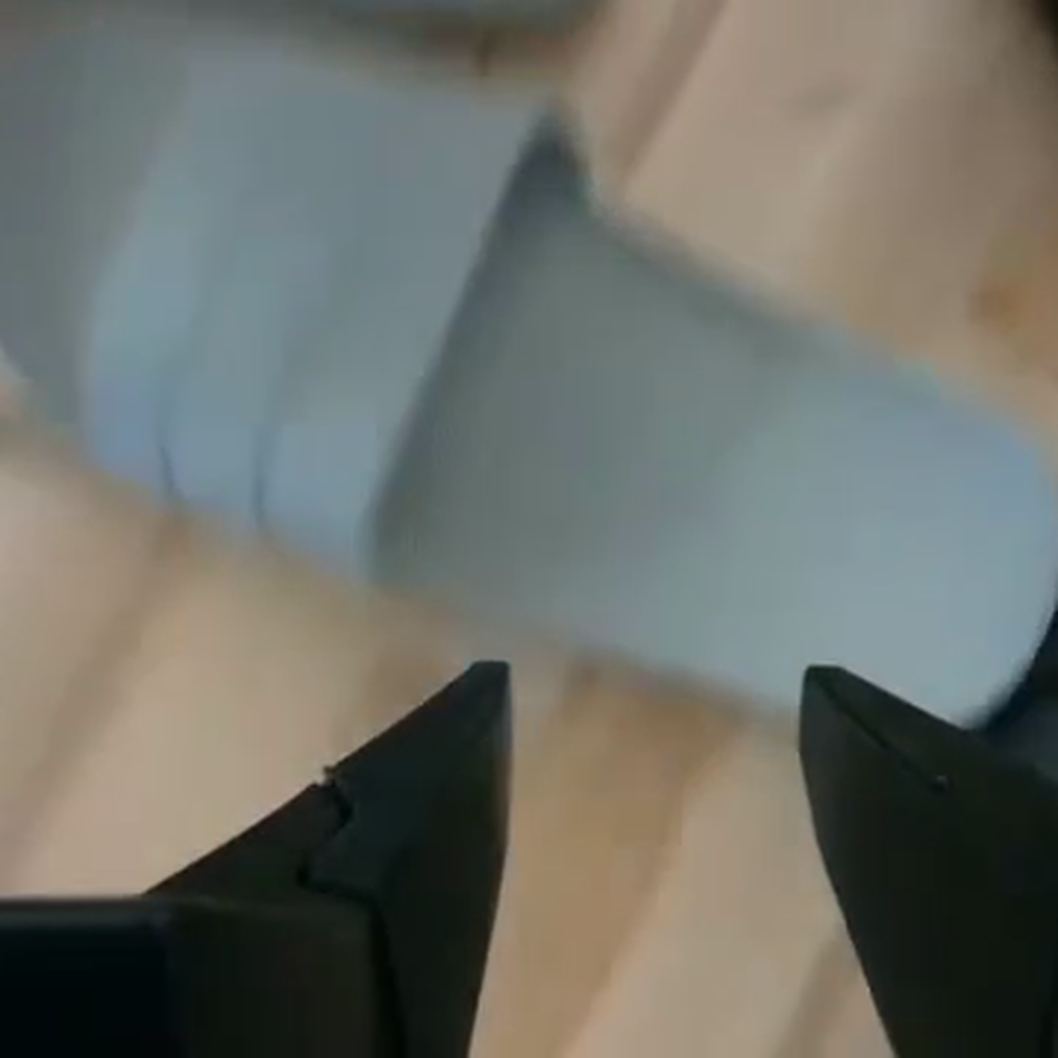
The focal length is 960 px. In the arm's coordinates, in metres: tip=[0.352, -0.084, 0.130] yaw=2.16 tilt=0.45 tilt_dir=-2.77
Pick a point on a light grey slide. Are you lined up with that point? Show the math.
Light grey slide: at (692, 530)
Going straight down, the gripper lands at: (574, 668)
Error right in the picture ≈ 0.022 m
Error up in the picture ≈ 0.029 m
Picture right, in the arm's axes = (cos(yaw), sin(yaw)) = (cos(2.16), sin(2.16)) = (-0.556, 0.831)
Picture up, in the arm's axes = (-sin(yaw), cos(yaw)) = (-0.831, -0.556)
Move = error right × picture right + error up × picture up = 0.022 × (-0.556, 0.831) + 0.029 × (-0.831, -0.556) = (-0.036, 0.002) m
Target = tip + move = (0.352, -0.084) + (-0.036, 0.002) = (0.316, -0.082) m
Length of the move = √((-0.036)² + 0.002²) = 0.036 m
Lined up (within 0.02 m)? 0.036 ≥ 0.02, so no
